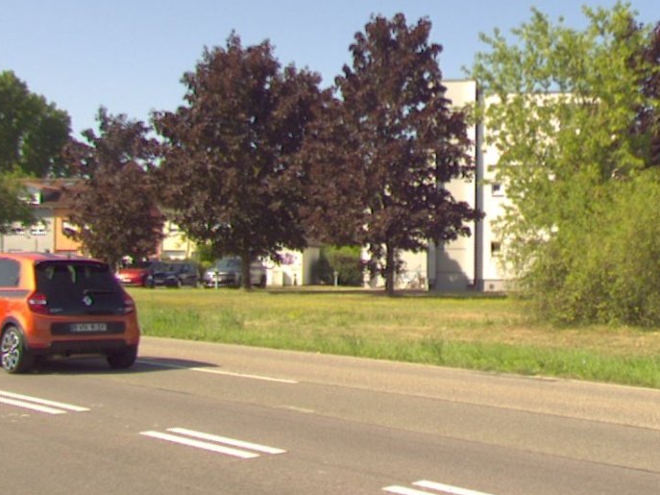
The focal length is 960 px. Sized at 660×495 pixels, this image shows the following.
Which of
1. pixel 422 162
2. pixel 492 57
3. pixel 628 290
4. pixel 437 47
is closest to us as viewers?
pixel 628 290

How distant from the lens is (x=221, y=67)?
129 feet

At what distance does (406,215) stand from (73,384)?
71.2ft

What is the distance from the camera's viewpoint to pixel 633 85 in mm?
28012

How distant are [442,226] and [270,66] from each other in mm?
11314

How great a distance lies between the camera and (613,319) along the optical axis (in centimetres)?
1846

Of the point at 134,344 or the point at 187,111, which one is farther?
the point at 187,111

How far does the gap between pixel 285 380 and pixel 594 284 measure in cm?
933

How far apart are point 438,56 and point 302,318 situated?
12.3 m

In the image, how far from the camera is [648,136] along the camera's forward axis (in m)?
29.8

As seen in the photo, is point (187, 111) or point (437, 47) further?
point (187, 111)

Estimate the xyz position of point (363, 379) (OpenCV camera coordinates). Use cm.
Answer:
(47, 167, 1259)

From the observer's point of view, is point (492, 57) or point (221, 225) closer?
point (492, 57)

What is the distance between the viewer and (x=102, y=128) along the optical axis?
56.1 m

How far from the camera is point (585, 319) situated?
62.3 ft

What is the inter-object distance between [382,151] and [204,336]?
20787 millimetres

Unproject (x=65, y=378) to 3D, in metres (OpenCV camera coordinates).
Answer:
(-3.26, 1.59, 12.56)

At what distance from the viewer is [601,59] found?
90.4 ft

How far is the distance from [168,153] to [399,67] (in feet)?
34.1

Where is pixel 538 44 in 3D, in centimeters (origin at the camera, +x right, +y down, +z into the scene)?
(652, -614, 2923)

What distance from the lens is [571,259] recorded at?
64.0 feet

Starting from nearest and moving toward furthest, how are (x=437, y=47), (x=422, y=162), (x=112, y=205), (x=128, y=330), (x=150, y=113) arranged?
(x=128, y=330) < (x=422, y=162) < (x=437, y=47) < (x=150, y=113) < (x=112, y=205)

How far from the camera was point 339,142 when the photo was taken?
34.1 m
